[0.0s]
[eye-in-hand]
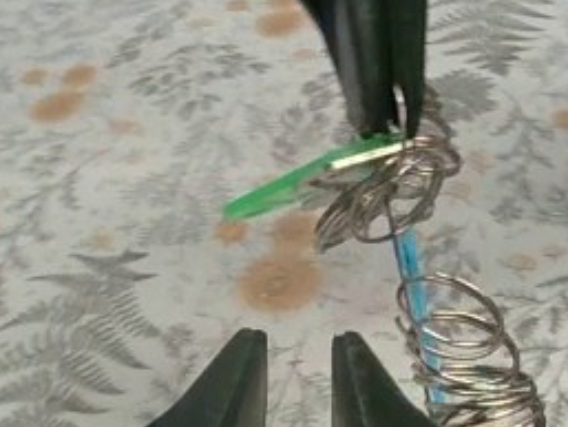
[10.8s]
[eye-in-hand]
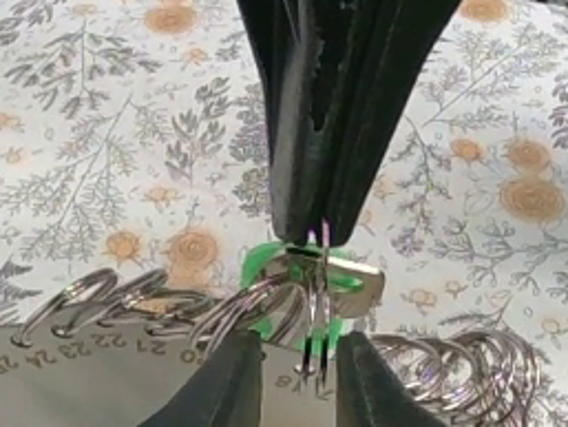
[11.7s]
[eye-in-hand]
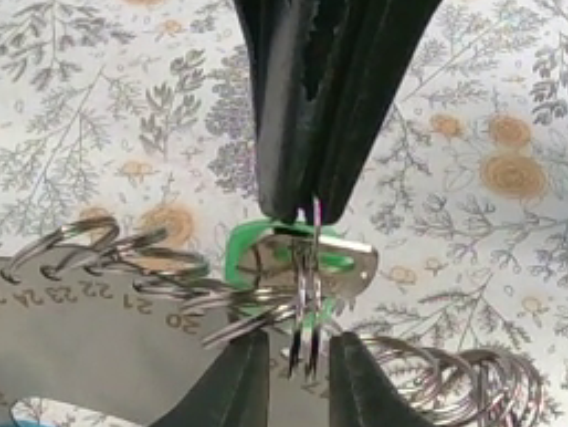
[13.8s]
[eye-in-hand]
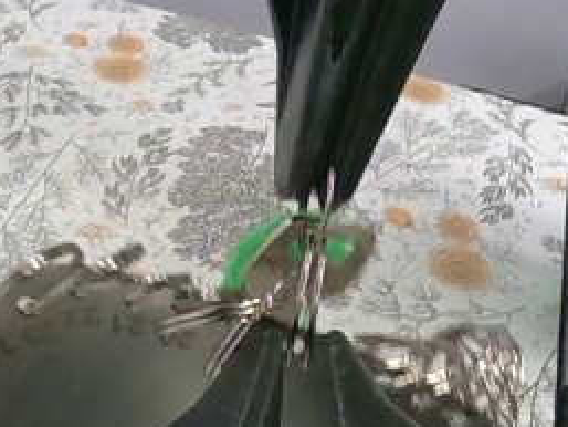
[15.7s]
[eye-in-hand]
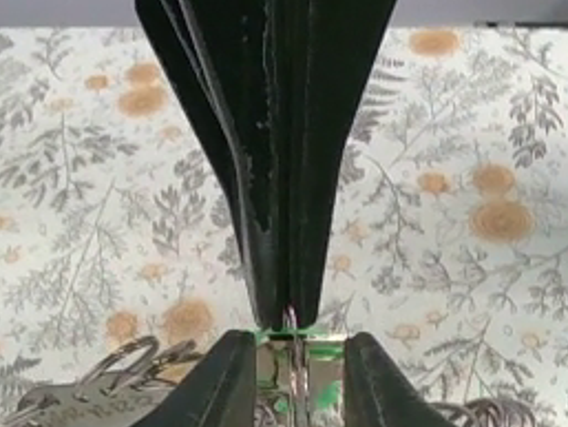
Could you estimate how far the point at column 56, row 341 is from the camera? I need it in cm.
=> ~50.9 cm
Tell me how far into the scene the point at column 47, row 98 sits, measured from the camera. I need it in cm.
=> ~70.9 cm
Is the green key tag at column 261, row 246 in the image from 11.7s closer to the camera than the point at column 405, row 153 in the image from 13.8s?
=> yes
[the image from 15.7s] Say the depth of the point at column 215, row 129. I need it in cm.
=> ~18.0 cm
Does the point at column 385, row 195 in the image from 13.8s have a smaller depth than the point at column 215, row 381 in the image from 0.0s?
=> no
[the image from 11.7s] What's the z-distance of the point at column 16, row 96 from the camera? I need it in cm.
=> ~54.4 cm
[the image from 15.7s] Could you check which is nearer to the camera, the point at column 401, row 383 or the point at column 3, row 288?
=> the point at column 401, row 383
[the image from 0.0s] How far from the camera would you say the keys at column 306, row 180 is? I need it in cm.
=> ~16.8 cm
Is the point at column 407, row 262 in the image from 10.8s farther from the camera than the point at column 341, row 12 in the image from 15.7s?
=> yes
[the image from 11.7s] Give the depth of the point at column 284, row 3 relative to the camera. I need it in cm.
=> ~12.8 cm
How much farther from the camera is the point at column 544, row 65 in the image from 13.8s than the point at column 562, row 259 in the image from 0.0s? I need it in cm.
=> 31.5 cm
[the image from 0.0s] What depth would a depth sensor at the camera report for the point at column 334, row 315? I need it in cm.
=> ~44.5 cm
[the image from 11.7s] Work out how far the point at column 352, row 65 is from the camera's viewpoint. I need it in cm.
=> ~12.1 cm
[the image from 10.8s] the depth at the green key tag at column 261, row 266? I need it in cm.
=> ~15.5 cm
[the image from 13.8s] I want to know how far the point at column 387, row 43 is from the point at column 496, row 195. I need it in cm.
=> ~48.2 cm
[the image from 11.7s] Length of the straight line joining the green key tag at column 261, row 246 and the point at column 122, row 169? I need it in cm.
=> ~36.8 cm
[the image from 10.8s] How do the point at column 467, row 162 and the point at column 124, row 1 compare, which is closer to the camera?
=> the point at column 467, row 162
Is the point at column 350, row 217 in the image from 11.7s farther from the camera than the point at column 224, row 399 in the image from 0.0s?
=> yes
